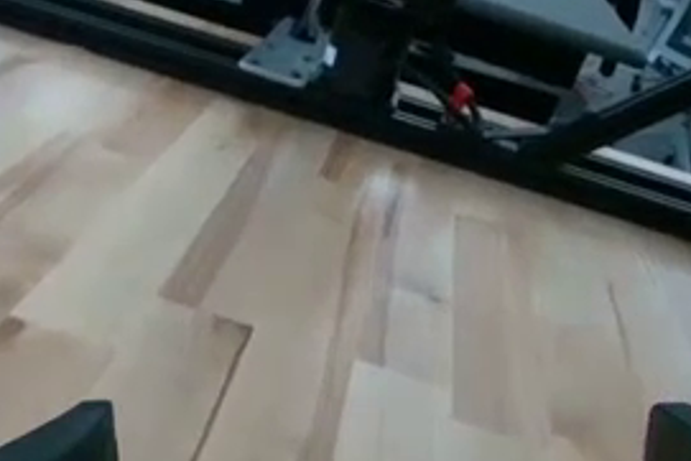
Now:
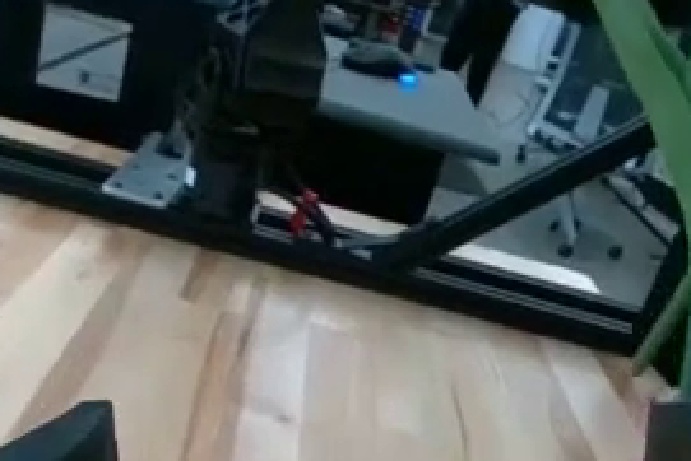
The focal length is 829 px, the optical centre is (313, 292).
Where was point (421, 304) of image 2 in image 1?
[568, 202]
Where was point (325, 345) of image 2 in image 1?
[471, 233]
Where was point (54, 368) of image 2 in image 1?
[203, 229]
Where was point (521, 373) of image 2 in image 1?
[678, 277]
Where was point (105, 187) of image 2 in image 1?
[242, 63]
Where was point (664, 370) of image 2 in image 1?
out of view
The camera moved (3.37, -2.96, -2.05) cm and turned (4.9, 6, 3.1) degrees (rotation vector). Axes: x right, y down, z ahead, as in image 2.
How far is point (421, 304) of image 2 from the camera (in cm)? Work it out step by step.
In image 1: (568, 202)
Lens distortion: small
Corrected for the turn = (568, 202) rotated by (-4.9, -6, -3.1) degrees = (471, 264)
Disparity in x = 471 - 421 = 50 px
Pixels from centre = 471 - 313 = 158 px
Depth = (focal length * move right - pixels from centre * move ahead) / disparity = (829 * 3.37 - 158 * (-2.05)) / 50 = (2793.73 - (-323.9)) / 50 = 3117.63 / 50 = 62.4 cm
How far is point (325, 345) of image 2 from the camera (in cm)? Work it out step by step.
In image 1: (471, 233)
Lens distortion: small
Corrected for the turn = (471, 233) rotated by (-4.9, -6, -3.1) degrees = (381, 298)
Disparity in x = 381 - 325 = 56 px
Pixels from centre = 381 - 313 = 68 px
Depth = (focal length * move right - pixels from centre * move ahead) / disparity = (829 * 3.37 - 68 * (-2.05)) / 56 = (2793.73 - (-139.4)) / 56 = 2933.13 / 56 = 52.4 cm
